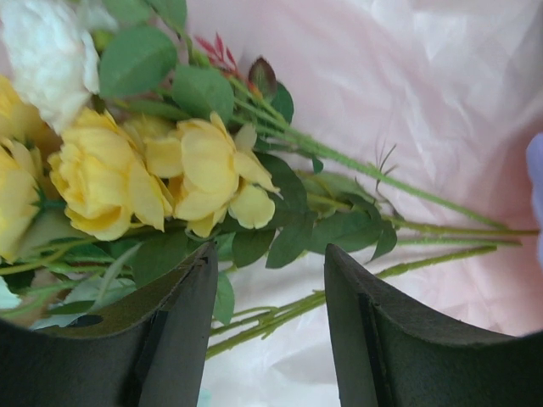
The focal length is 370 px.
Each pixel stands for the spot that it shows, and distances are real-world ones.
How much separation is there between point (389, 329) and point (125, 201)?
0.127m

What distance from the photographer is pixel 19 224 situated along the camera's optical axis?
150mm

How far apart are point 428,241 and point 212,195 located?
0.710 feet

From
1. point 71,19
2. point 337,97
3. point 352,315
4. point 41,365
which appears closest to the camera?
point 41,365

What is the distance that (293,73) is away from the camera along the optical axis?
10.11 inches

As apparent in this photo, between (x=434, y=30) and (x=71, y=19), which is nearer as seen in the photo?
(x=71, y=19)

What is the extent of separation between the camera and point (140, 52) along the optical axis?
174 mm

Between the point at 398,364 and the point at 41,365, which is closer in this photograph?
the point at 41,365

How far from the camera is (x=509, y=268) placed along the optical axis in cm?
35.7

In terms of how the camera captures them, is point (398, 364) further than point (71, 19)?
No

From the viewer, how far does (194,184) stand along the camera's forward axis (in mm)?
165

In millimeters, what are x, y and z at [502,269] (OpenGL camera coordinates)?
(226, -64, -354)

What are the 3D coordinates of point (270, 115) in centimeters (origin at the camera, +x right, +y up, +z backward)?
(-0.1, 5.4, -22.5)

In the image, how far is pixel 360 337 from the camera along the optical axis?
8.9 cm

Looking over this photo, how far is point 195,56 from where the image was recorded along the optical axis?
0.192 meters

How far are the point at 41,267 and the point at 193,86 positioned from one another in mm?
128

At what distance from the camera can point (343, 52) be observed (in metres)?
0.268

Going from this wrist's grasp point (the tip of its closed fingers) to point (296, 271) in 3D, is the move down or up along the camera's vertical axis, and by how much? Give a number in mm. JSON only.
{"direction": "down", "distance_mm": 32}

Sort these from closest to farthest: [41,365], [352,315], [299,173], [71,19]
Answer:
1. [41,365]
2. [352,315]
3. [71,19]
4. [299,173]

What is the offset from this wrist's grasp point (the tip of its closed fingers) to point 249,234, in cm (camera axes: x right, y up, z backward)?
(-1.2, 0.2, -5.3)

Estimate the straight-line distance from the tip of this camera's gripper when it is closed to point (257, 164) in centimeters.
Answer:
4.9

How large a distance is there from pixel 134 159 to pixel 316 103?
5.81 inches

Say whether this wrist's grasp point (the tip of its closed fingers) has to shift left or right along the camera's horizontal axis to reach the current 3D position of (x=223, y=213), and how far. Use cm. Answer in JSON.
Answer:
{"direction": "left", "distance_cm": 2.4}

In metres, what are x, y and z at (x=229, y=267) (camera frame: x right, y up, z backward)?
(-0.026, -0.040, -0.229)

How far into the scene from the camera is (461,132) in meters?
0.318

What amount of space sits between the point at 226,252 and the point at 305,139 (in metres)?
0.088

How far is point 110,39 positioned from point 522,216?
384 mm
